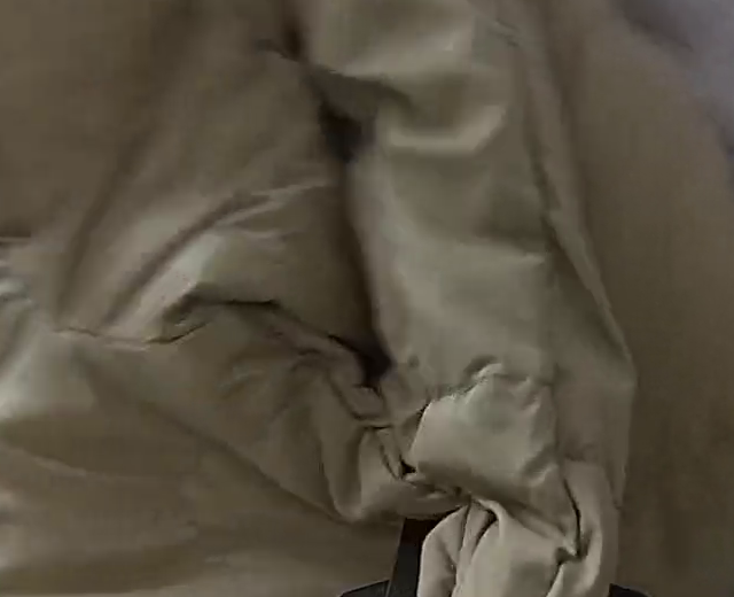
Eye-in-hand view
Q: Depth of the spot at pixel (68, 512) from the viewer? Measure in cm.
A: 12.9 cm
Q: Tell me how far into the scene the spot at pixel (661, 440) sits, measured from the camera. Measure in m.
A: 0.122 m
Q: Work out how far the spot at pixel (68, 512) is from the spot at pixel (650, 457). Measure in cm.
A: 11.4 cm
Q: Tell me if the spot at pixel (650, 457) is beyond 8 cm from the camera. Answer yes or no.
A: yes
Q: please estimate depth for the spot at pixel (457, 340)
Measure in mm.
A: 99 mm
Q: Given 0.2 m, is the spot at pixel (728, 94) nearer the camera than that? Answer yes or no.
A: yes
